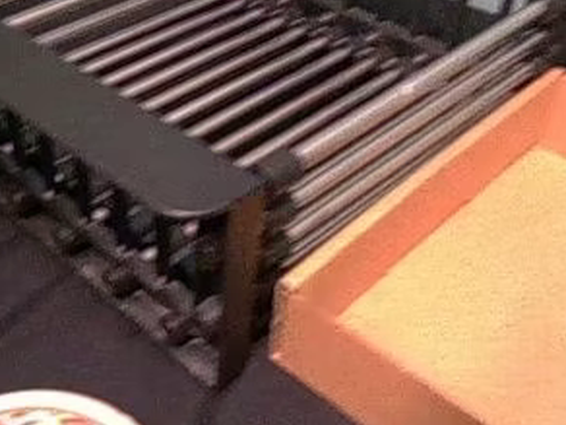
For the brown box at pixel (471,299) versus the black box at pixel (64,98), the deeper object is the brown box.
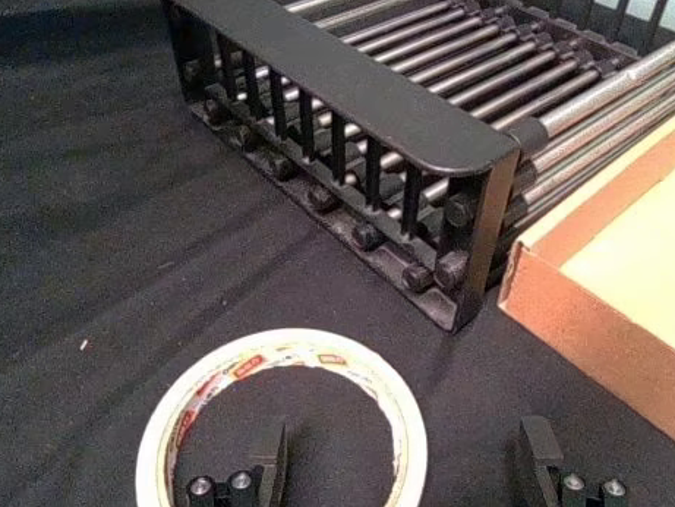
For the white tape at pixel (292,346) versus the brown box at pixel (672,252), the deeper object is the brown box.
